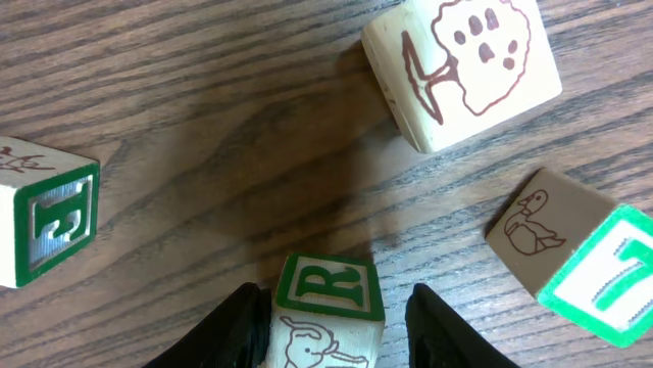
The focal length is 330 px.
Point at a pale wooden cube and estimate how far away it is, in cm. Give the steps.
Pixel: (569, 239)
Edge pixels: (553, 310), (614, 200)
Size in pixels = sqrt((614 - 553)^2 + (310 - 200)^2) = 126 px
Real size: about 2.9 cm
Distance = focal length * real size / size in pixels = 330 * 2.9 / 126 = 7.6 cm
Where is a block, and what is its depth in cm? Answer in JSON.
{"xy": [48, 177], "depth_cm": 8.8}
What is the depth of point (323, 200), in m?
0.107
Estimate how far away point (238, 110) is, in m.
0.100
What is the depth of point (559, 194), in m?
0.088
